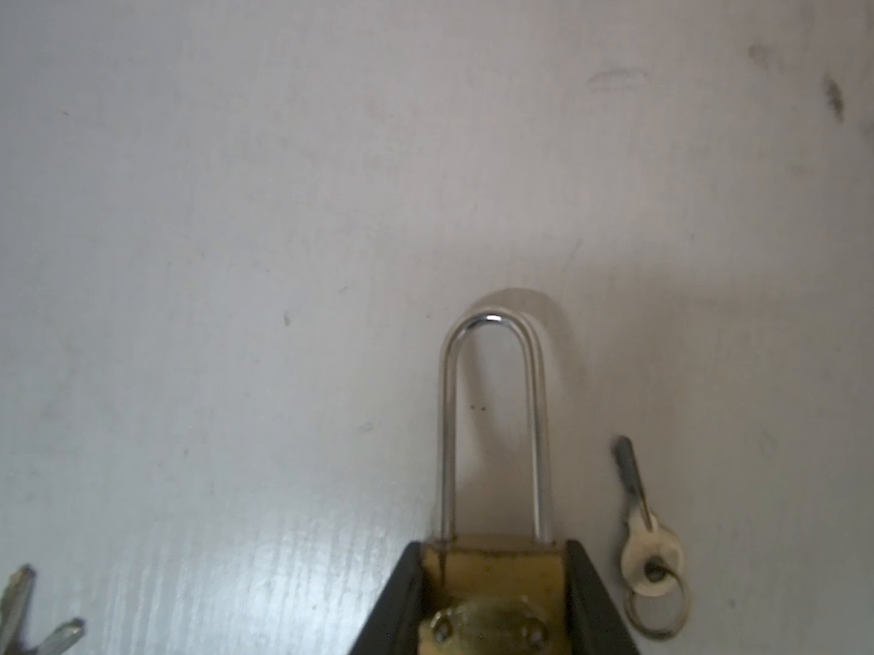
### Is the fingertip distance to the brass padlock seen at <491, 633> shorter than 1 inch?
Yes.

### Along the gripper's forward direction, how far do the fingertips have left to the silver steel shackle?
1.2 inches.

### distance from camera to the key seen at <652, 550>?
3.8 inches.

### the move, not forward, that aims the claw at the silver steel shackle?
Left by 0.1 inches; up by 1.8 inches.

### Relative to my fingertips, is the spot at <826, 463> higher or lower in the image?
Higher.

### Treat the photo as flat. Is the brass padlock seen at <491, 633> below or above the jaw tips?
Below.

